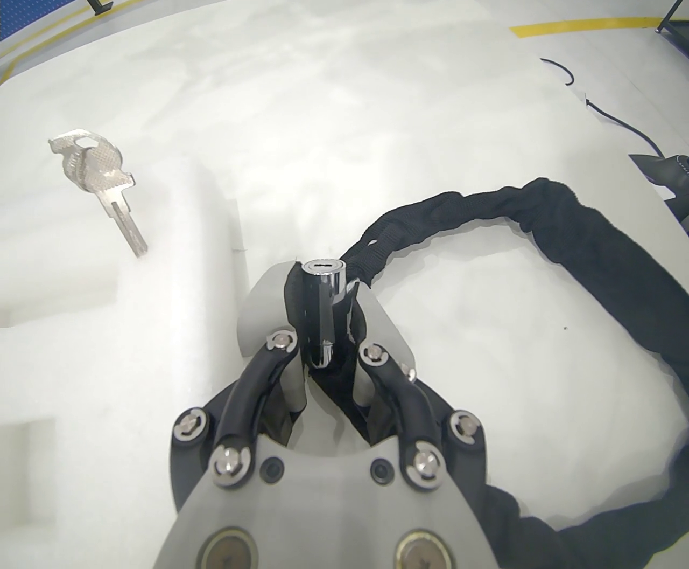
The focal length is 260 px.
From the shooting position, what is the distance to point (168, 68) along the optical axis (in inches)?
9.43

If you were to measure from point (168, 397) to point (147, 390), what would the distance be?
0.01 metres

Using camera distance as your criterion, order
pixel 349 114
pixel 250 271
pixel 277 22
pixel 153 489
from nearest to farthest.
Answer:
pixel 153 489
pixel 250 271
pixel 349 114
pixel 277 22

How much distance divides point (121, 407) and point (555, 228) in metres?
0.24

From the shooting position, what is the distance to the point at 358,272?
13.2cm

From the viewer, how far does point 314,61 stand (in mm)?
226

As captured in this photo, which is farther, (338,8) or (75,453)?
(338,8)

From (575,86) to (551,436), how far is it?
1.51 m

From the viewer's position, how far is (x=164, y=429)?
0.11 m

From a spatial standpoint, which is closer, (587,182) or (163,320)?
(163,320)

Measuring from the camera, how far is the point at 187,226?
0.15 meters

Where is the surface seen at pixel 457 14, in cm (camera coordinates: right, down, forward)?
(13.4, -28.6, 24.5)

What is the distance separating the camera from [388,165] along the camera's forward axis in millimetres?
182

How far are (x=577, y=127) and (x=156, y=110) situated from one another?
13.96 inches

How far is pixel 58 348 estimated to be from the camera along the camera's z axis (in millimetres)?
134

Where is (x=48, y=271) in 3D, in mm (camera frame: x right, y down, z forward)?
(-177, -11, 150)

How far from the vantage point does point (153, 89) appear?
231mm
